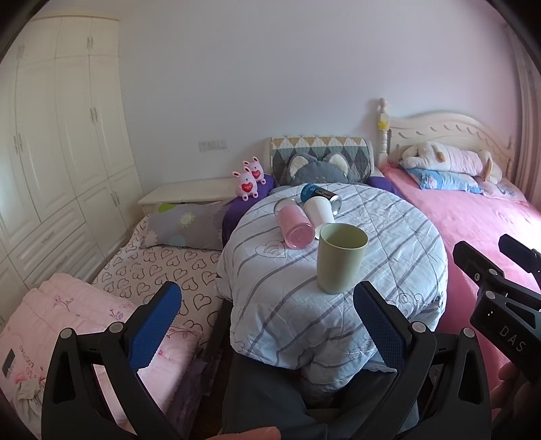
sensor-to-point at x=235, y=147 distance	1.58 metres
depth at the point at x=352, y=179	1.23 metres
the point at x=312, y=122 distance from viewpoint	1.37 metres
